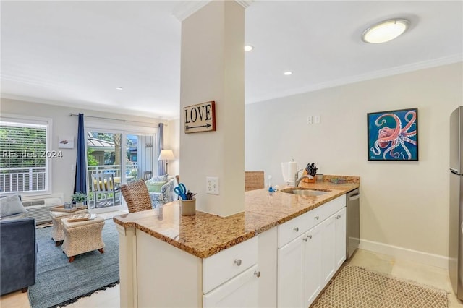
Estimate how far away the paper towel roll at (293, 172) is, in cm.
304.7
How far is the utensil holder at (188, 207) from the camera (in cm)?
147.7
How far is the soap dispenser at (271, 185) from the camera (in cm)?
256.2
